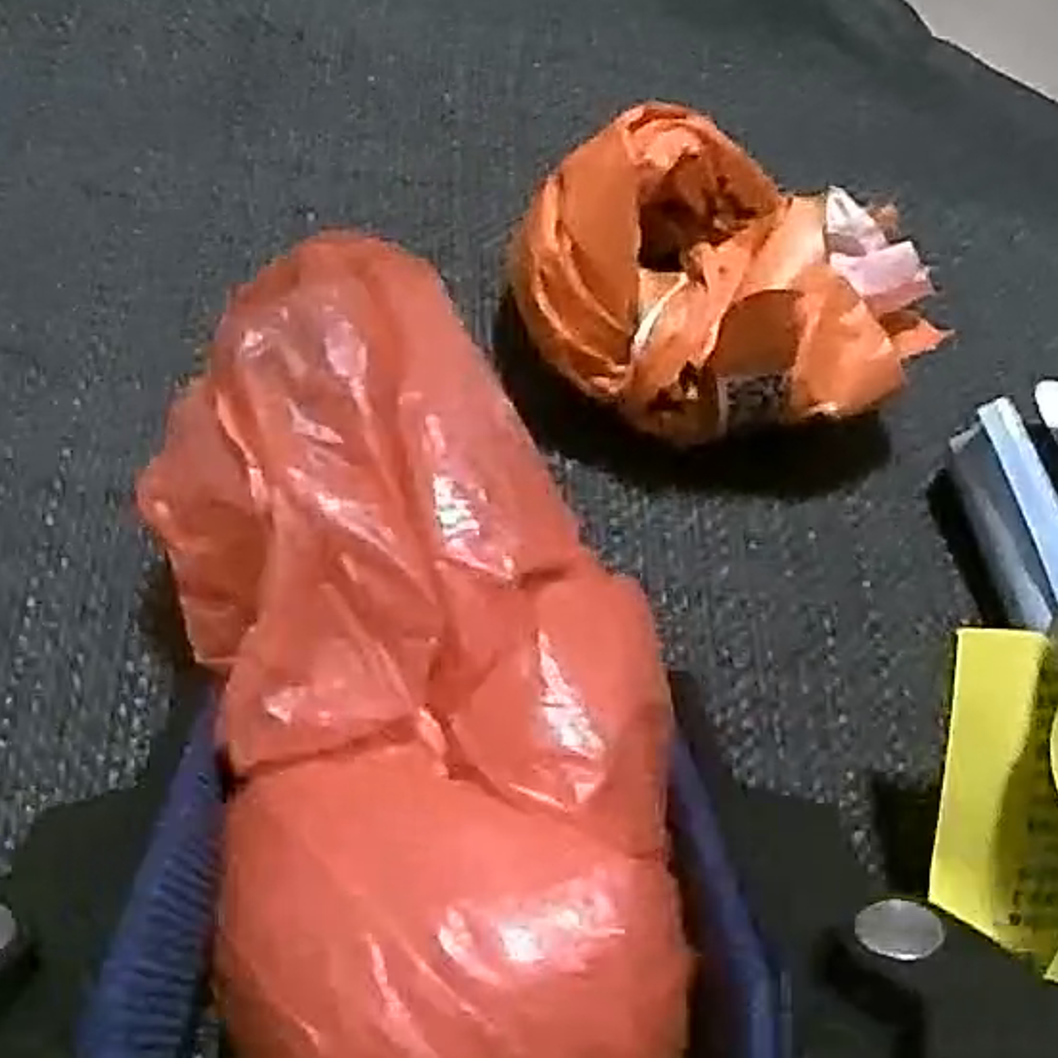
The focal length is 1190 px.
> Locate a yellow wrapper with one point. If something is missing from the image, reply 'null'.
1018,790
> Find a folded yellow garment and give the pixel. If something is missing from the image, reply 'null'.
null
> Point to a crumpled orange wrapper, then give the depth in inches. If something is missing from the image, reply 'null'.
692,292, 5.8 inches
